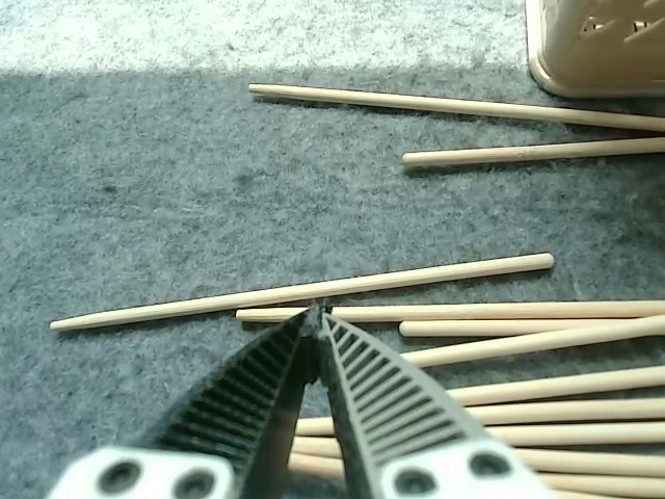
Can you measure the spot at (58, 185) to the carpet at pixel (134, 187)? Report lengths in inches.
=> I get 1.5 inches.
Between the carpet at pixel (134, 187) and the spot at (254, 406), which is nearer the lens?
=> The spot at (254, 406), I think.
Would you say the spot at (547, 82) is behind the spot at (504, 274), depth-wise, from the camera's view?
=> yes
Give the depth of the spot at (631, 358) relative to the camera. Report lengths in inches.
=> It's roughly 6.1 inches from the lens.
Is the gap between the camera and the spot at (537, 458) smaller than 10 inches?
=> yes
